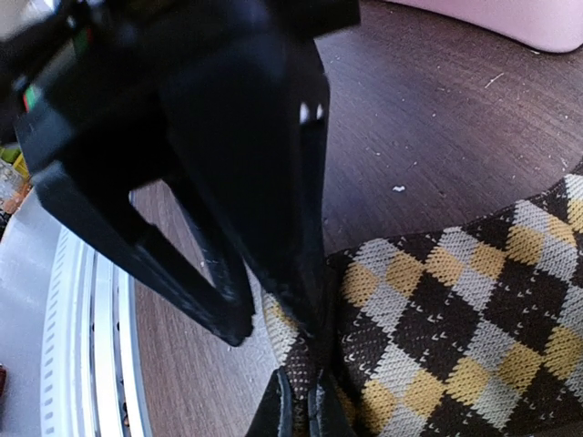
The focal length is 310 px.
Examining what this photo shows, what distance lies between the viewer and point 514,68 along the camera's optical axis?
125 mm

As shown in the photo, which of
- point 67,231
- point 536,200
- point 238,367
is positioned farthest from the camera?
point 67,231

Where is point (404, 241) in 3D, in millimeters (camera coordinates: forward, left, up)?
(99, -37, -8)

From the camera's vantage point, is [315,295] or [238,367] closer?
[315,295]

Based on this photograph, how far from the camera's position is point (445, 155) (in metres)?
0.12

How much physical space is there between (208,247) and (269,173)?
0.05 m

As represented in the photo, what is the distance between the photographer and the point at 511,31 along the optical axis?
0.14m

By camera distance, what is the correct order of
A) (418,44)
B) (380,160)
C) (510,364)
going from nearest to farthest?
1. (510,364)
2. (380,160)
3. (418,44)

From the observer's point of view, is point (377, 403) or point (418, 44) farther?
point (418, 44)

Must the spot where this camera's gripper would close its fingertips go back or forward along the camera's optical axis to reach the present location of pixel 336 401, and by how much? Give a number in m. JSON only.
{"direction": "back", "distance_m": 0.022}

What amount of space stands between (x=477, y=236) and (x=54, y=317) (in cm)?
29.4

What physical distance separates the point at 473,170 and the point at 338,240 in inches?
2.48

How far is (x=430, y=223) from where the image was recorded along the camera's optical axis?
0.357 feet

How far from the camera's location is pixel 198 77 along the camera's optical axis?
4.1 centimetres

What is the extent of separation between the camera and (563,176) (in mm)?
89

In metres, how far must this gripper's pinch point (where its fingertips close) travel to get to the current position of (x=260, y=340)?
0.03

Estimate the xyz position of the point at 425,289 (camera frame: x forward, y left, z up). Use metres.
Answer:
(0.089, -0.041, -0.023)

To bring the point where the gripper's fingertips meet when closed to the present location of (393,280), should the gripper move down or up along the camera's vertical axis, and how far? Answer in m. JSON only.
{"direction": "up", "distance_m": 0.034}

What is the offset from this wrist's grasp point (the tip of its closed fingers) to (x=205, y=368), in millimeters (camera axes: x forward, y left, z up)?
(26, 41, -11)

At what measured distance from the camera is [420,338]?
0.273 feet

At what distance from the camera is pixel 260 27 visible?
38mm

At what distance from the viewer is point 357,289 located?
0.318 feet

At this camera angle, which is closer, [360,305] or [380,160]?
[360,305]

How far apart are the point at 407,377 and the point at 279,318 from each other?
4.4cm

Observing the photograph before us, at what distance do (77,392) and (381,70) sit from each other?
0.28 metres

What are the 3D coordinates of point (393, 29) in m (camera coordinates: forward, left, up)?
(0.191, -0.071, 0.138)

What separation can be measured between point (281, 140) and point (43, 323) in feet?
0.96
